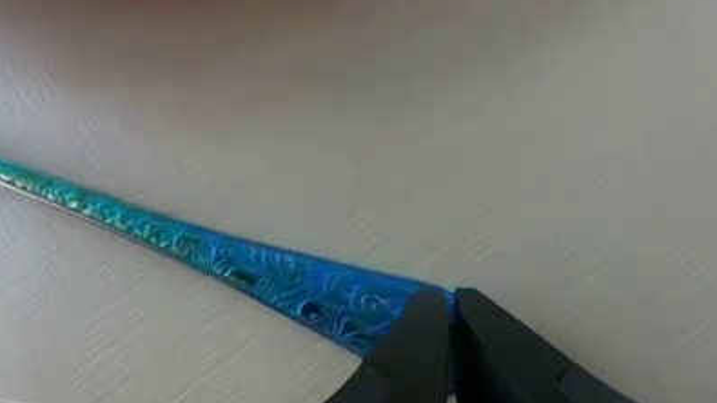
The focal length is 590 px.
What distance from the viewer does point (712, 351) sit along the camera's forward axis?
98mm

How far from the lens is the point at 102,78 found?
0.134 meters

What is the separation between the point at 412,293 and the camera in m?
0.109

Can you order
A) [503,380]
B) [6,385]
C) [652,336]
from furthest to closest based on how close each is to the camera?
[6,385]
[652,336]
[503,380]

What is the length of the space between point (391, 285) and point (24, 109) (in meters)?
0.091

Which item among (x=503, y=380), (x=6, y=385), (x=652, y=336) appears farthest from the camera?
(x=6, y=385)

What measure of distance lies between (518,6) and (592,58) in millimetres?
19

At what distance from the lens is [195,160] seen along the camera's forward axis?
128 millimetres

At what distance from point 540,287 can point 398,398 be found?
0.180 ft

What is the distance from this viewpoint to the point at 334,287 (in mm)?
110

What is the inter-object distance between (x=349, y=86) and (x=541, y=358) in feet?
0.236

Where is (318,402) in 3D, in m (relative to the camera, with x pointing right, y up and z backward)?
(-0.007, -0.038, -0.111)

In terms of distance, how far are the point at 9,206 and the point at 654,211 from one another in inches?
5.18

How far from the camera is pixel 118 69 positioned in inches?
5.26

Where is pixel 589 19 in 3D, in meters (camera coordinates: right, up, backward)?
(0.047, 0.037, -0.118)

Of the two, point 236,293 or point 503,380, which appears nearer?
point 503,380

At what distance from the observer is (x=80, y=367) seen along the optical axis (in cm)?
12.1

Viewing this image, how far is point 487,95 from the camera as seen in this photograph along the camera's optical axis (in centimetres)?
11.9

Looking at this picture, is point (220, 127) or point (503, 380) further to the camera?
point (220, 127)

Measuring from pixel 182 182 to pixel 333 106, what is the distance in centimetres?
3.6

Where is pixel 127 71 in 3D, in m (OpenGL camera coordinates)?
(-0.050, 0.028, -0.133)

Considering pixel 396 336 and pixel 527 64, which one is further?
pixel 527 64

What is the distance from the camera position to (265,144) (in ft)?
0.412
